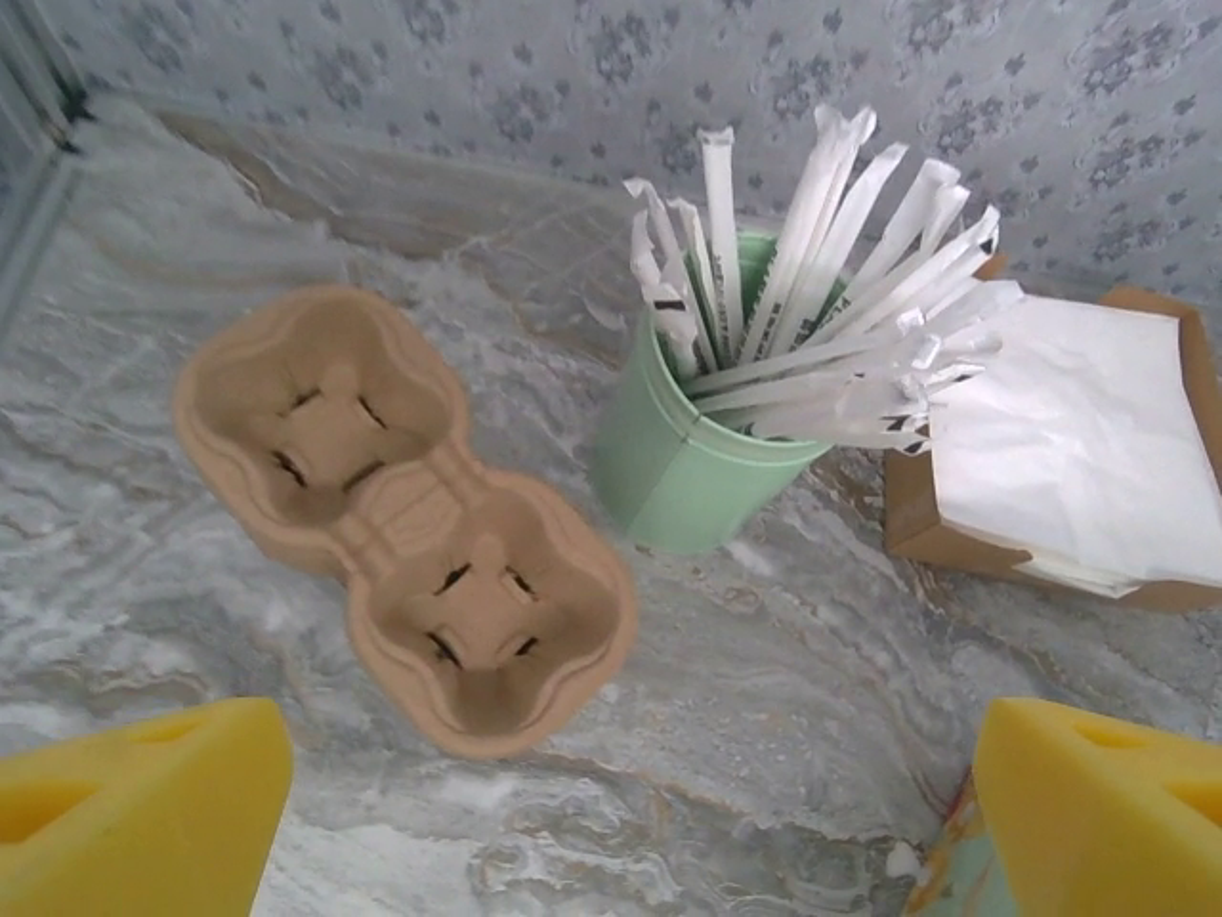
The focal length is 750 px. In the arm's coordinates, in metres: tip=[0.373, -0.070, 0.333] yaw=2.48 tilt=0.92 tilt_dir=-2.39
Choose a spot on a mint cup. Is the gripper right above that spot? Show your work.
Mint cup: pixel (676, 478)
Spot straight below the gripper: (507, 806)
Error right in the image ≈ 0.063 m
Error up in the image ≈ 0.137 m
Image right, in the arm's axes = (cos(yaw), sin(yaw)) = (cos(2.48), sin(2.48)) = (-0.789, 0.614)
Image up, in the arm's axes = (-sin(yaw), cos(yaw)) = (-0.614, -0.789)
Move = error right × image right + error up × image up = 0.063 × (-0.789, 0.614) + 0.137 × (-0.614, -0.789) = (-0.134, -0.069) m
Target = tip + move = (0.373, -0.070) + (-0.134, -0.069) = (0.239, -0.139) m
Length of the move = √((-0.134)² + (-0.069)²) = 0.151 m
Lined up (within 0.02 m)? 0.151 ≥ 0.02, so no
